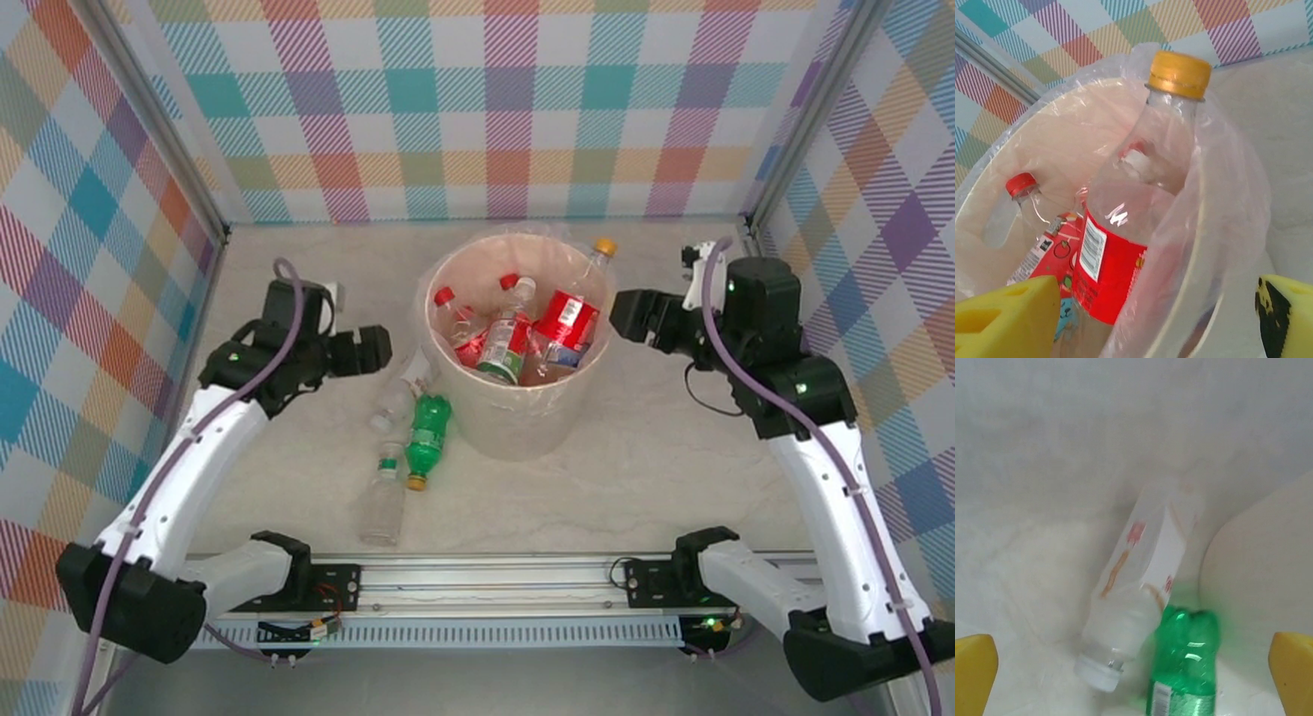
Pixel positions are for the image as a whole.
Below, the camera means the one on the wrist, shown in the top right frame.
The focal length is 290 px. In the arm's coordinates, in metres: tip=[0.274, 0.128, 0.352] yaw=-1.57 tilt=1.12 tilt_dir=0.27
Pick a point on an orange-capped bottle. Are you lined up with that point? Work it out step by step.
Orange-capped bottle: at (1133, 223)
Going straight down, the gripper lands at: (1297, 351)
Error right in the image ≈ -0.030 m
Error up in the image ≈ 0.044 m
Image right, in the arm's axes = (cos(yaw), sin(yaw)) = (cos(-1.57), sin(-1.57)) = (0.001, -1.000)
Image up, in the arm's axes = (-sin(yaw), cos(yaw)) = (1.000, 0.001)
Move = error right · image right + error up · image up = -0.030 · (0.001, -1.000) + 0.044 · (1.000, 0.001) = (0.044, 0.030) m
Goal = tip + move = (0.274, 0.128) + (0.044, 0.030) = (0.318, 0.158) m
Distance to move = √(0.044² + 0.030²) = 0.053 m
Lined up (within 0.02 m)? 0.053 ≥ 0.02, so no
